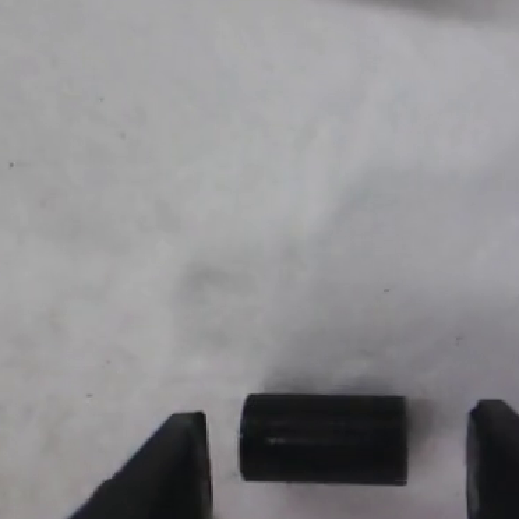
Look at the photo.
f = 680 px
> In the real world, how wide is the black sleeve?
approx. 1.7 cm
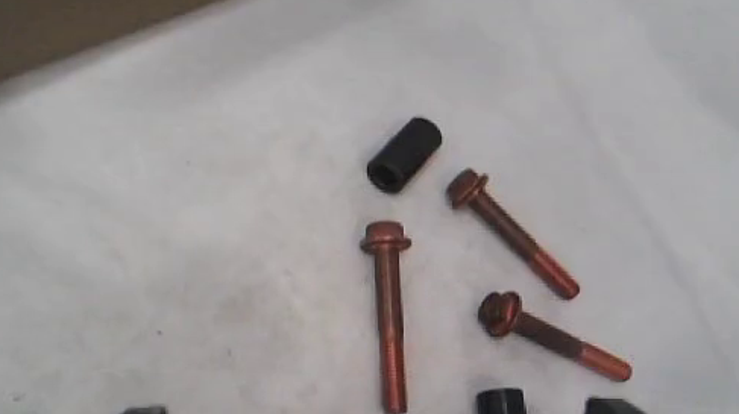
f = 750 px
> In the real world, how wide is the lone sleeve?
approx. 1.8 cm
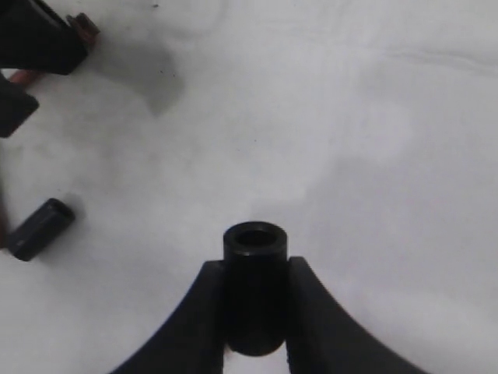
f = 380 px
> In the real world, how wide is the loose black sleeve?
approx. 1.8 cm
